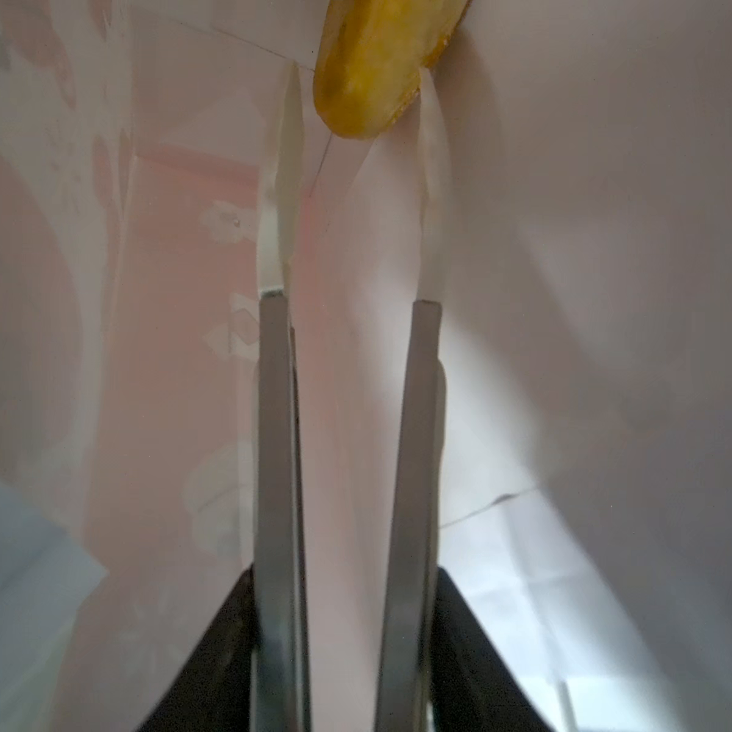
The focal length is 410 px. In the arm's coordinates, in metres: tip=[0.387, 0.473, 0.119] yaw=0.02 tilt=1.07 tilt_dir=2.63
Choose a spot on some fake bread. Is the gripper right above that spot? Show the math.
Fake bread: at (377, 50)
Where the gripper would land: (337, 589)
Offset right in the picture ~ -0.038 m (measured in the arm's xy plane; from this camera angle, the point appears right of the landing spot)
Offset up in the picture ~ 0.154 m
Picture right, in the arm's axes = (cos(yaw), sin(yaw)) = (cos(0.02), sin(0.02)) = (1.000, 0.020)
Picture up, in the arm's axes = (-sin(yaw), cos(yaw)) = (-0.020, 1.000)
Move = offset right * picture right + offset up * picture up = -0.038 * (1.000, 0.020) + 0.154 * (-0.020, 1.000) = (-0.041, 0.153) m
New position = tip + move = (0.387, 0.473) + (-0.041, 0.153) = (0.346, 0.626) m
Length of the move = sqrt((-0.041)**2 + 0.153**2) = 0.158 m
Lined up (within 0.02 m)? 0.158 >= 0.02, so no
